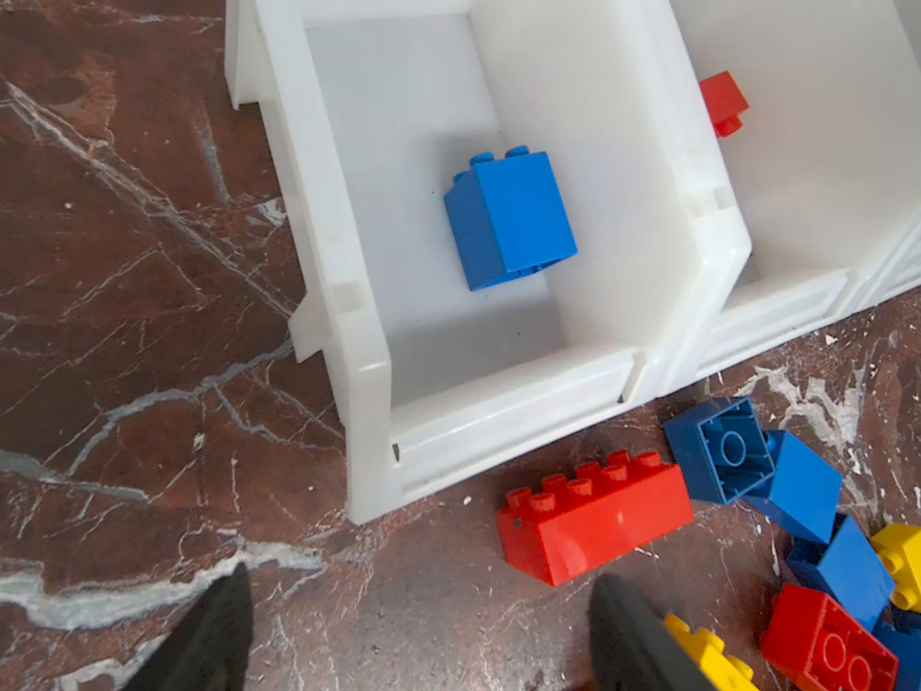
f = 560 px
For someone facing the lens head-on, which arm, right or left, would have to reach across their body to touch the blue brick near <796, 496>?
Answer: right
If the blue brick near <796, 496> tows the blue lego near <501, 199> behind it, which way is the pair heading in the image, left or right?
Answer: right
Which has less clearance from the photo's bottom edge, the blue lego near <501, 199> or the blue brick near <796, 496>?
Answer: the blue brick
